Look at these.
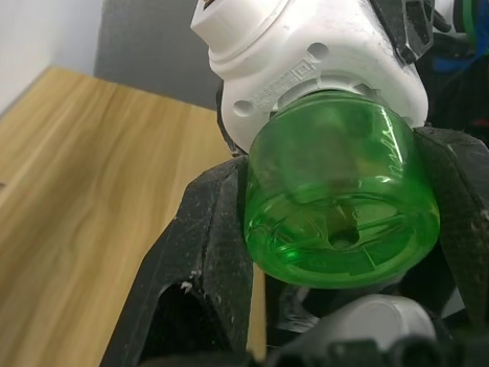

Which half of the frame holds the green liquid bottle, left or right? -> right
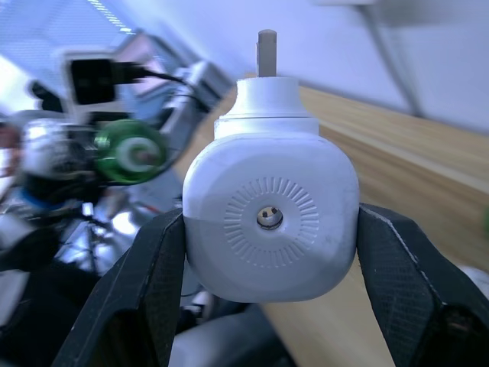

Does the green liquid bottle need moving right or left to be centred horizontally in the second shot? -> right
